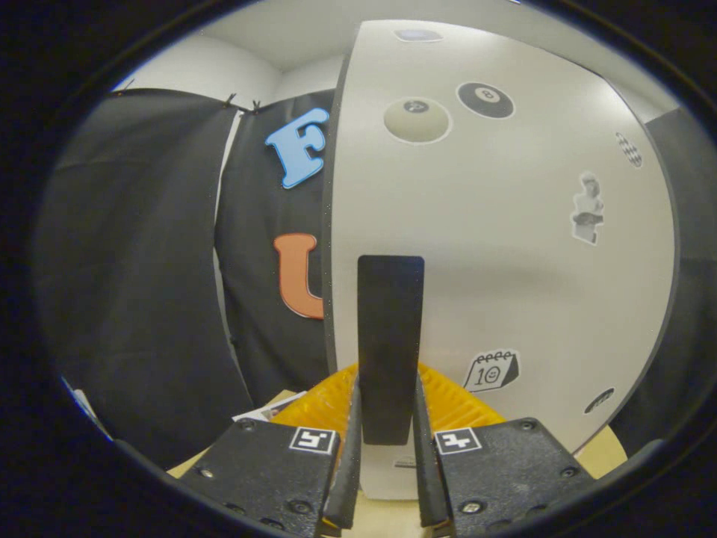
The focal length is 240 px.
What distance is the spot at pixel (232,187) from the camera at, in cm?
74.5 cm
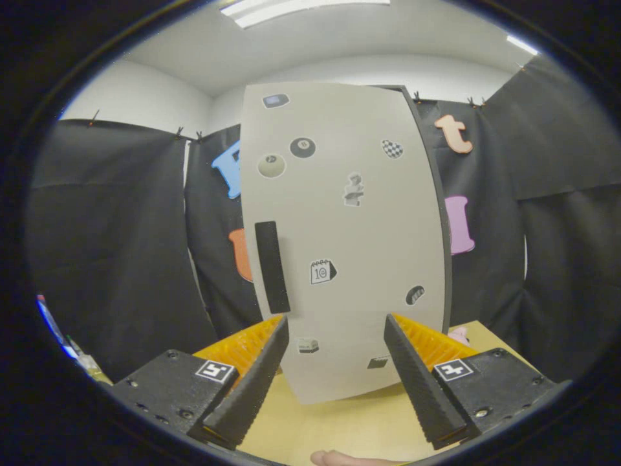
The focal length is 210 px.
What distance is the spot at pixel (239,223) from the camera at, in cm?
96.9 cm
